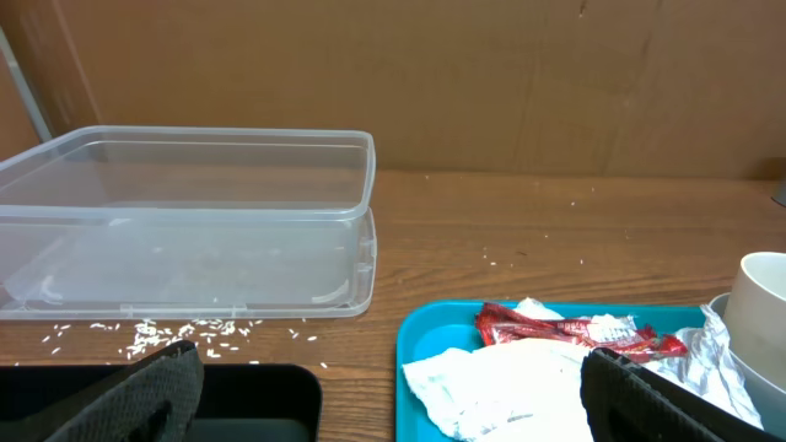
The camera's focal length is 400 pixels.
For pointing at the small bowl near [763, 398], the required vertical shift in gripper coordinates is down.
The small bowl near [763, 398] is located 277 mm from the end effector's fingertips.
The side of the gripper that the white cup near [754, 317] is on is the right.
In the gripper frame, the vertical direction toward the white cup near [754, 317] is down.
